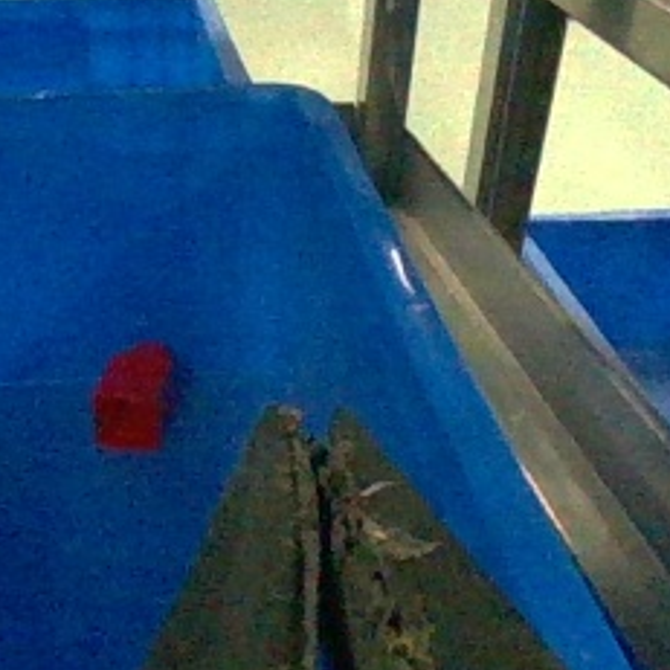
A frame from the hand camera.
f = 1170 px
* **estimated width of the small glossy red plastic block (m):** 0.039
* **the small glossy red plastic block distance from viewpoint (m):** 0.572
